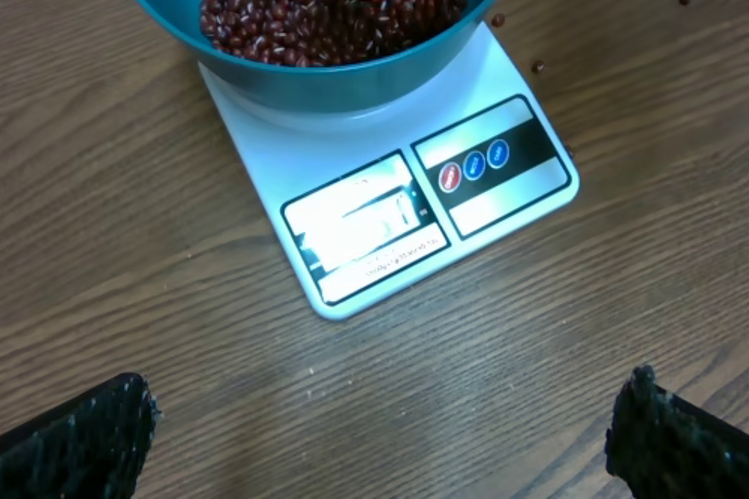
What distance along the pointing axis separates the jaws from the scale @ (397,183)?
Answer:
about 6 in
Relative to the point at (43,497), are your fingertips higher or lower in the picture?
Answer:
higher
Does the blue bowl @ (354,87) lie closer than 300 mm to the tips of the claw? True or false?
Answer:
true
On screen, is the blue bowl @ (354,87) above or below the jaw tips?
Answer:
above
